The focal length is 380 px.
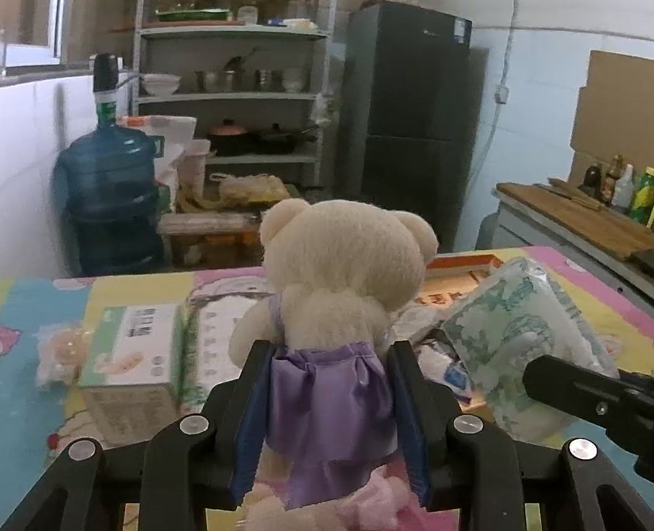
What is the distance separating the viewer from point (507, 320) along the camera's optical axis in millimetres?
151

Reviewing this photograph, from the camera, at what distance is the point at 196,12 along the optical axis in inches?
58.89

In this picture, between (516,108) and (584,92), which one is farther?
(516,108)

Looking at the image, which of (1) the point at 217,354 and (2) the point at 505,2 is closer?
(1) the point at 217,354

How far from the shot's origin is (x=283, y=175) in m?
2.113

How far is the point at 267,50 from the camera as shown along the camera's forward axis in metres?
1.941

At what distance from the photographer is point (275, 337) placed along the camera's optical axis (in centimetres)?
12.1

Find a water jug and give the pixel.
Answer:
(112,187)

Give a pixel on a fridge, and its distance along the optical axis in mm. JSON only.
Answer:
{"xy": [411, 106], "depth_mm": 1846}

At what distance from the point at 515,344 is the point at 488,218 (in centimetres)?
166.4

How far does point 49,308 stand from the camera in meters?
0.354

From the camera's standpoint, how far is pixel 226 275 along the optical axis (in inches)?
17.90

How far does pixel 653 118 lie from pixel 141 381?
1669 mm

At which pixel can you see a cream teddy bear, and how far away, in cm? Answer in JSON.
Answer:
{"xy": [343, 262], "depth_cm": 12.1}

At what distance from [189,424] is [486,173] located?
2.260 meters

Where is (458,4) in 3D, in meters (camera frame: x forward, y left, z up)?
(1.955, -0.840, 1.670)

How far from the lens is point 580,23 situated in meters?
1.204

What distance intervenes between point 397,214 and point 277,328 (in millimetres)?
58

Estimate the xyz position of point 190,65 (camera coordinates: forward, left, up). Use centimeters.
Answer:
(185.4, 77.3, 111.1)

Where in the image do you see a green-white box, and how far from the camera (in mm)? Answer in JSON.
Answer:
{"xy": [137, 349], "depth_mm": 230}

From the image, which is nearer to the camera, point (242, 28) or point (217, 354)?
point (217, 354)
